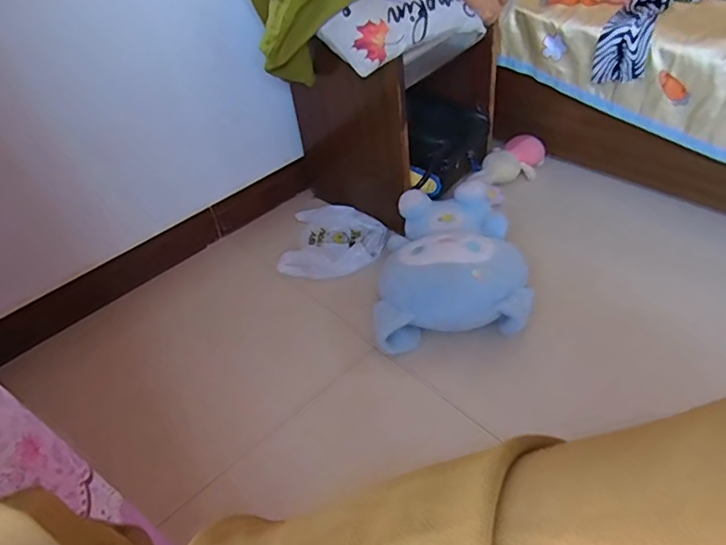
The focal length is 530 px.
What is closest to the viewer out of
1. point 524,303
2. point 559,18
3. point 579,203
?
point 524,303

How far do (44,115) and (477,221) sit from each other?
3.539 feet

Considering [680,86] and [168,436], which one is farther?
[680,86]

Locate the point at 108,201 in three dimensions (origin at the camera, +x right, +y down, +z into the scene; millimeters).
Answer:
(-677, -188, 1405)

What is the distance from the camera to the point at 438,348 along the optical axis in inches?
47.39

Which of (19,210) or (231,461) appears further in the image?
(19,210)

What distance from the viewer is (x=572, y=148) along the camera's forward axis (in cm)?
163.7

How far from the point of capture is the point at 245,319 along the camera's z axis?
4.269 ft

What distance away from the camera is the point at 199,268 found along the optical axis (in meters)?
1.47

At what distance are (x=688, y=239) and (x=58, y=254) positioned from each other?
1.69 metres

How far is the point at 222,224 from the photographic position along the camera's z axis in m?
1.59

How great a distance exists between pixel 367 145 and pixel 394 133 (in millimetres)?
127

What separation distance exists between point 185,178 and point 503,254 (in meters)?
0.92

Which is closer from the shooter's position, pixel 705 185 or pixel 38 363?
pixel 38 363

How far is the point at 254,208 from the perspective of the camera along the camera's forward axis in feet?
5.39

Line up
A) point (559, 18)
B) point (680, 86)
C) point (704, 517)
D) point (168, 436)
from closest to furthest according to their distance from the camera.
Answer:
point (704, 517), point (168, 436), point (680, 86), point (559, 18)

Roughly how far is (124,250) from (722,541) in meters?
1.52

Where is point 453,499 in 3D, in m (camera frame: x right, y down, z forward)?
(0.019, 0.047, 0.109)

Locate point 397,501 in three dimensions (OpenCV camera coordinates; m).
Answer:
(0.008, 0.051, 0.118)

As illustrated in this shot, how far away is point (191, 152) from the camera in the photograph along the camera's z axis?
1.50m

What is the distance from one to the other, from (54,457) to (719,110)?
4.896ft

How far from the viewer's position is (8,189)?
1.24 meters

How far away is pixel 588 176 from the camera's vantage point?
1651 millimetres
